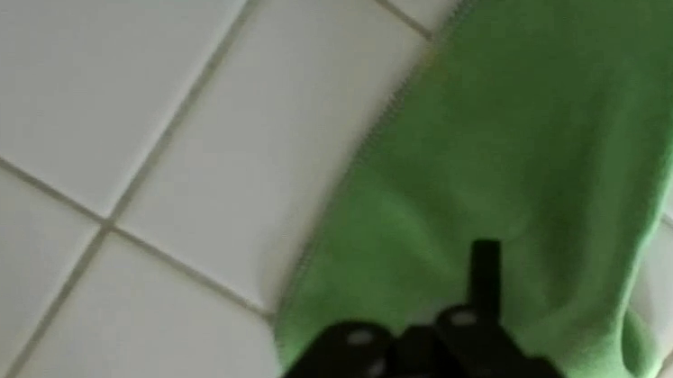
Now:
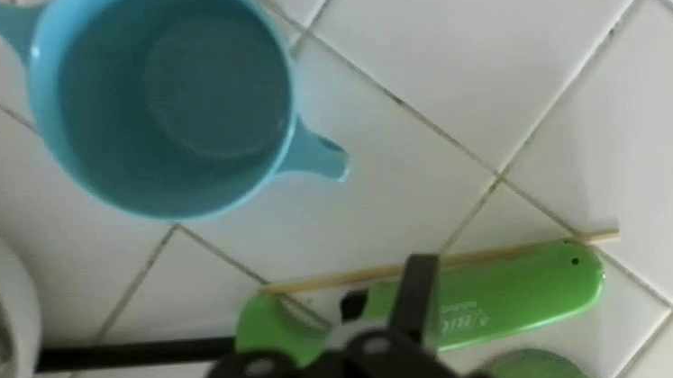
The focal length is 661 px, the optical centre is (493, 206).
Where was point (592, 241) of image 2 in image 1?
out of view
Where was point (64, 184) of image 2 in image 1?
out of view
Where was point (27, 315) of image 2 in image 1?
out of view
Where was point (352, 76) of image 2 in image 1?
out of view
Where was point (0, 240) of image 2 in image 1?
out of view
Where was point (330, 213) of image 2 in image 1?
out of view
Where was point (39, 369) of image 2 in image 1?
out of view
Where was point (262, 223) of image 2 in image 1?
out of view
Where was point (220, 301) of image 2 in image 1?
out of view
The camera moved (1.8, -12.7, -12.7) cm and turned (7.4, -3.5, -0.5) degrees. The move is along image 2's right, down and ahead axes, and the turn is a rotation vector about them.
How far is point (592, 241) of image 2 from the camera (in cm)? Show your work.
Same point in image 1: out of view, so can't triangulate
Depth by eye ≈ 32.6 cm
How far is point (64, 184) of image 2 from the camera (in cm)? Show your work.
Same point in image 1: out of view, so can't triangulate
Depth by eye ≈ 31.3 cm
